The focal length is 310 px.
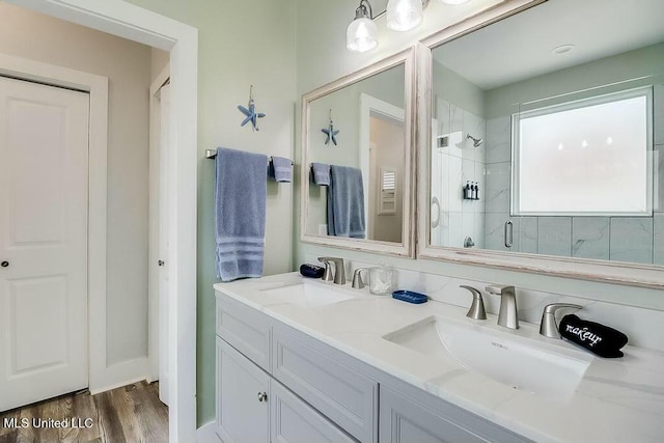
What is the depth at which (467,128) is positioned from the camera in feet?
3.83

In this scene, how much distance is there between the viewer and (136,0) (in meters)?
1.34

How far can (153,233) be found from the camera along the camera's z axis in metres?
2.20

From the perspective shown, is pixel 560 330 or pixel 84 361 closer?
pixel 560 330

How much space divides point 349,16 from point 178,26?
2.66 feet

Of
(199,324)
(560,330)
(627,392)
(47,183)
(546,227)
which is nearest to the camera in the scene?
(627,392)

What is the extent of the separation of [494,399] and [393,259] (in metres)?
0.81

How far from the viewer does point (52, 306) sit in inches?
77.7

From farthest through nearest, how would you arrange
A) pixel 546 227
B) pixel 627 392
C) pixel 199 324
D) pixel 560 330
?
1. pixel 199 324
2. pixel 546 227
3. pixel 560 330
4. pixel 627 392

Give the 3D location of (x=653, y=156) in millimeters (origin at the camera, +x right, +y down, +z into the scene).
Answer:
(821, -167, 799)

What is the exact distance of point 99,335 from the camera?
2080 mm

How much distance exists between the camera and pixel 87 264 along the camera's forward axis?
2.07 m

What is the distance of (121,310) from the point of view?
7.14 ft

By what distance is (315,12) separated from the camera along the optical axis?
5.76 ft

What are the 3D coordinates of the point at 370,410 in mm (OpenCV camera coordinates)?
(95, 462, 765)

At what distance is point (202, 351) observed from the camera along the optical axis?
1.57 meters

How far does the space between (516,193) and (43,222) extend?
101 inches

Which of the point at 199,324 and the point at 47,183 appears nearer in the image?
the point at 199,324

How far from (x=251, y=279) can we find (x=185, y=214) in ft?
1.50

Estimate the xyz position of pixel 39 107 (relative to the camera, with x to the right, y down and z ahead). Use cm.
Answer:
(-179, -70, 192)

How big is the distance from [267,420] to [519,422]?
924 mm

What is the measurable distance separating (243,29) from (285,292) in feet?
4.64

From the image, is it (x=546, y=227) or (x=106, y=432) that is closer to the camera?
(x=546, y=227)
